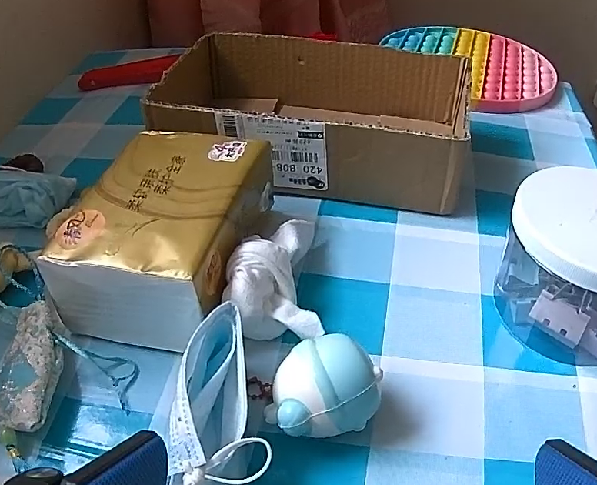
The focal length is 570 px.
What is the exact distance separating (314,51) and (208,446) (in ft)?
1.172

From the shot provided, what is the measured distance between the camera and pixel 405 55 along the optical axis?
0.456 m

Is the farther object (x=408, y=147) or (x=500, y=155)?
(x=500, y=155)

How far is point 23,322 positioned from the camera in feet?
0.987

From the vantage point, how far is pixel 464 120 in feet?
1.227

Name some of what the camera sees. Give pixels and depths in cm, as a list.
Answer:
- face mask (212, 396): 23.8 cm
- cardboard box (312, 127): 37.2 cm
- tabletop (451, 458): 25.6 cm
- blue toy (328, 389): 24.3 cm

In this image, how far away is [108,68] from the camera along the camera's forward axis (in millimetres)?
589

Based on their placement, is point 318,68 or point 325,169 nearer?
point 325,169

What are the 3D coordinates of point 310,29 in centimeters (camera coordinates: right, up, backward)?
(1.2, 31.4, -80.4)

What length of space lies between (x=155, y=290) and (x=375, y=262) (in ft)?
0.484

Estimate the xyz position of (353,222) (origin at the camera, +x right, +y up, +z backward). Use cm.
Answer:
(3.7, 1.4, -39.2)

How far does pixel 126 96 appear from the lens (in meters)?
0.562

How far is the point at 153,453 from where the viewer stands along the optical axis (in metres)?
0.119

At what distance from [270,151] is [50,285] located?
16.1 cm

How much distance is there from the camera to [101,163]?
0.469m

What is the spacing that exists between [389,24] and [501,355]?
3.553 ft

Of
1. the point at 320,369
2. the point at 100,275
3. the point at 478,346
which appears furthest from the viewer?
the point at 478,346

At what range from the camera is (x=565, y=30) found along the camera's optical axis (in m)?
1.159
